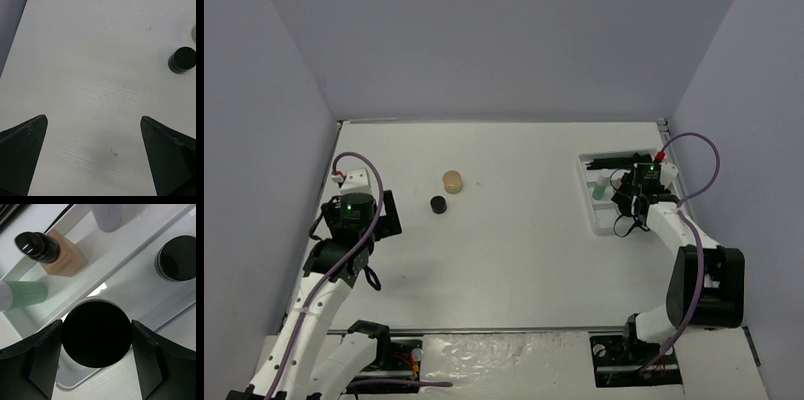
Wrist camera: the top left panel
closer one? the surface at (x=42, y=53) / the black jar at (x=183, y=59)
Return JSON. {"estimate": "black jar at (x=183, y=59)"}
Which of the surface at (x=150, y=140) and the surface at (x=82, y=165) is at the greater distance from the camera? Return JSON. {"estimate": "surface at (x=82, y=165)"}
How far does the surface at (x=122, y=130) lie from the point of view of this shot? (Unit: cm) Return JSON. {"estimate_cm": 31.7}
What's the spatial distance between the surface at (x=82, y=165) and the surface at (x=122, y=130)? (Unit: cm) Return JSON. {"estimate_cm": 10.6}
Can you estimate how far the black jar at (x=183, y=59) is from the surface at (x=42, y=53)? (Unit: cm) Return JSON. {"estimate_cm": 28.5}
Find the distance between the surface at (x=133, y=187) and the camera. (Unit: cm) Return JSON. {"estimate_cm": 30.3}
